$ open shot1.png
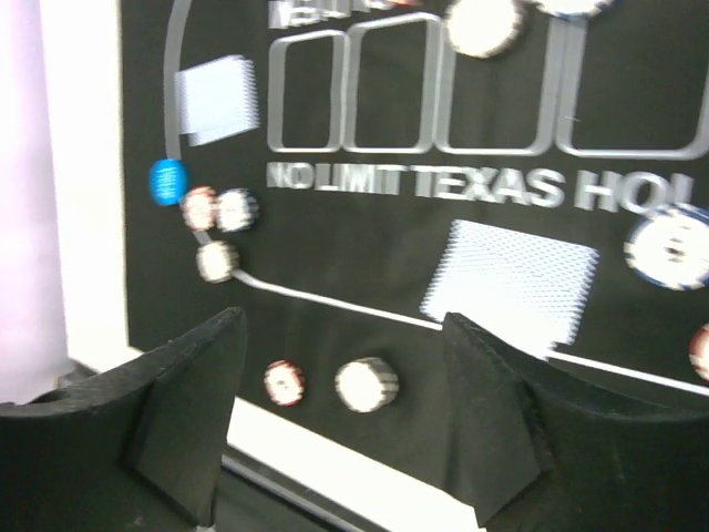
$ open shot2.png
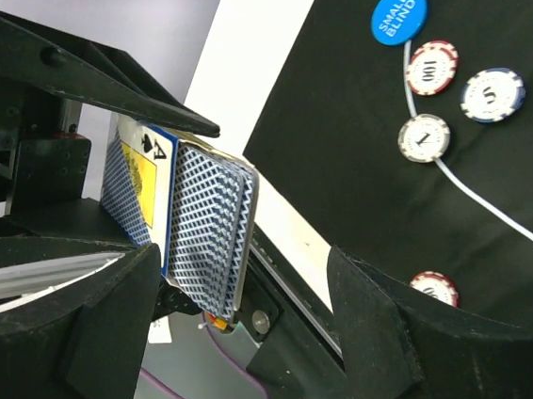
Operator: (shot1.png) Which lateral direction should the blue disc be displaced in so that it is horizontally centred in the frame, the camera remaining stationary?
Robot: right
